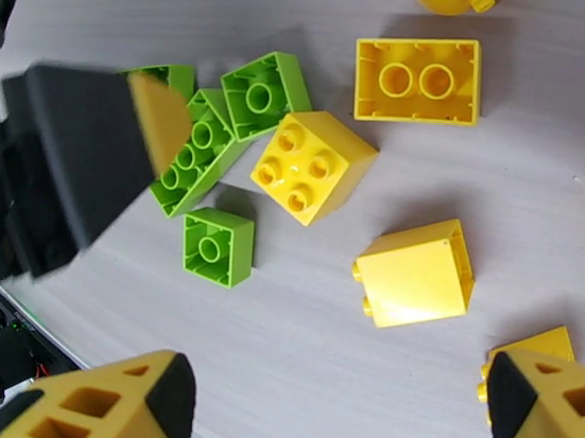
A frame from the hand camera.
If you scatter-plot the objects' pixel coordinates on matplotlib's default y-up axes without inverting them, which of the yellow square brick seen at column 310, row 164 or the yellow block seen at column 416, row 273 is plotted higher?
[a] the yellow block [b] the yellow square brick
[a]
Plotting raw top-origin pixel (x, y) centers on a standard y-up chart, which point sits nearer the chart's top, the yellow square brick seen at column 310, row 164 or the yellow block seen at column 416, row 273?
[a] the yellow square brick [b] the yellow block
[b]
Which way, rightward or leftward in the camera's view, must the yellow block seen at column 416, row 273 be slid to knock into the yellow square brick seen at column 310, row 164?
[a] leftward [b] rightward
[a]
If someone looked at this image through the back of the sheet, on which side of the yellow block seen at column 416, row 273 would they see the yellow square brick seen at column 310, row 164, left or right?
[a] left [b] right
[b]
